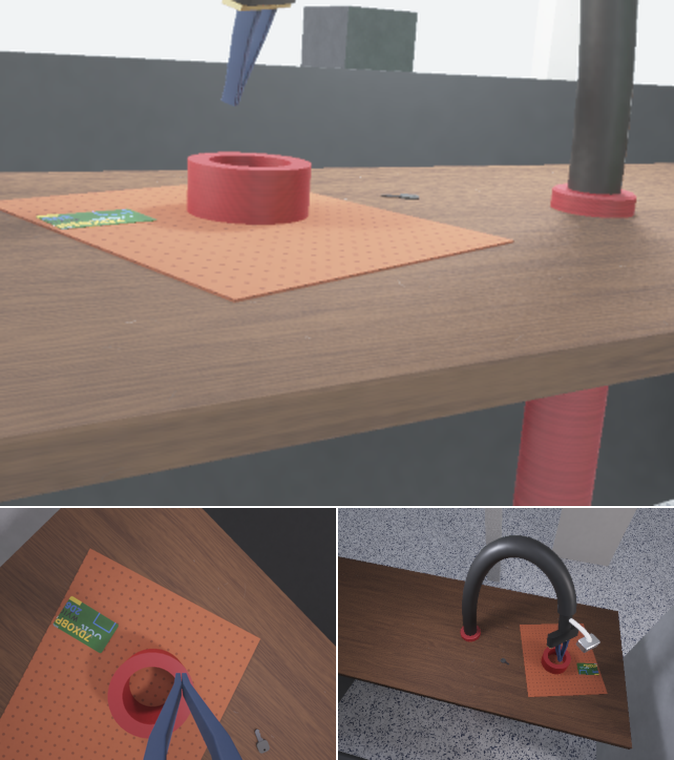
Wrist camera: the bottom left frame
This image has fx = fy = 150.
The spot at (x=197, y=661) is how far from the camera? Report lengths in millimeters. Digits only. 250
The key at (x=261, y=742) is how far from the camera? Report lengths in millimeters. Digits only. 258
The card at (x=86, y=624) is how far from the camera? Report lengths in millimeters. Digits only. 237
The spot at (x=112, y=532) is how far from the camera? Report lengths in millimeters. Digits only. 241
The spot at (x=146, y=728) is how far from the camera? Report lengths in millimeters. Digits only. 198
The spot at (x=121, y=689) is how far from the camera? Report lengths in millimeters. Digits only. 195
